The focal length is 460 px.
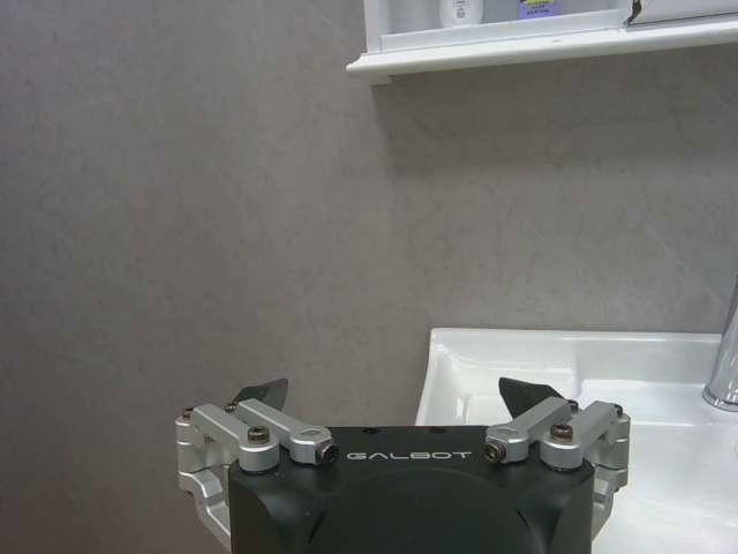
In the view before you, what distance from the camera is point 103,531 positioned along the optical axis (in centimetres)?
108.2

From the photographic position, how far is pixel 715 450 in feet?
1.835

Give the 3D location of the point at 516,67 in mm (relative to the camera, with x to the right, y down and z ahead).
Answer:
(186, -280, 584)

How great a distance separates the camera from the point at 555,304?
26.48 inches

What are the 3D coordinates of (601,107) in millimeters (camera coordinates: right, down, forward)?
(295, -225, 578)

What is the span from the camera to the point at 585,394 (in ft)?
2.099

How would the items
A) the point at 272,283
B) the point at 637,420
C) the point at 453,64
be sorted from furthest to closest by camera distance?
the point at 272,283 → the point at 637,420 → the point at 453,64

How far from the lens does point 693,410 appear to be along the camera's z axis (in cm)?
59.0

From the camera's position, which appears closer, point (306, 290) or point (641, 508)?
point (641, 508)

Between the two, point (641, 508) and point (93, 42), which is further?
point (93, 42)

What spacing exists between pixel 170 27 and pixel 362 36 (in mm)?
296

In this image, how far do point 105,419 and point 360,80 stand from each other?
0.861 m

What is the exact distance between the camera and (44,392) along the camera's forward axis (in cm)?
96.3

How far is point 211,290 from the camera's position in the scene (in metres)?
0.794

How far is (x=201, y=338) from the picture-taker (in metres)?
0.833

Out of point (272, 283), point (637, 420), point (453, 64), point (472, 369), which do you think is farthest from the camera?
point (272, 283)

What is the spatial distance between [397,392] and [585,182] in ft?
1.452

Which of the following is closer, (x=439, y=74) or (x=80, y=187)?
(x=439, y=74)

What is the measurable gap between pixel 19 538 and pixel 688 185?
1.643 m

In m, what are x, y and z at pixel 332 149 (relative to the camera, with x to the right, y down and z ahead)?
(-0.059, -0.198, 0.671)

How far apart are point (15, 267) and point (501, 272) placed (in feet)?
2.979

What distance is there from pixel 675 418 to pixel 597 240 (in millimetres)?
251

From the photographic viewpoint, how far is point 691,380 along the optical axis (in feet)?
2.065
